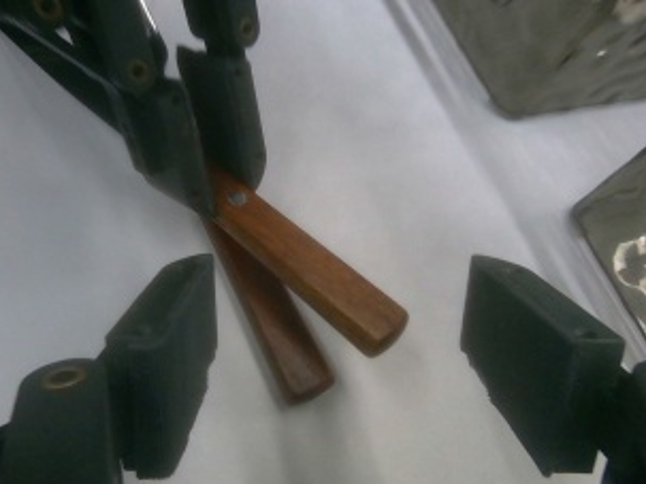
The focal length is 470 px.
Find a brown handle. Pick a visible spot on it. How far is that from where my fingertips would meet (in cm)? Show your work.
Where the fingertips would meet: pixel (334, 283), depth ~ 11.2 cm
Brown handle: pixel (331, 286), depth ~ 11.0 cm
Forward = object depth - fingertip depth = 11.0 - 11.2 = -0.2 cm
Right of the fingertips ~ -0.1 cm
Down from the fingertips ~ 0.1 cm
Total distance = sqrt(forward**2 + right**2 + down**2) = sqrt((-0.2)**2 + (-0.1)**2 + 0.1**2) = 0.2 cm
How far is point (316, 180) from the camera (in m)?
0.180
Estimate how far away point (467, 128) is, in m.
0.206
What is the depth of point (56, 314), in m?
0.142
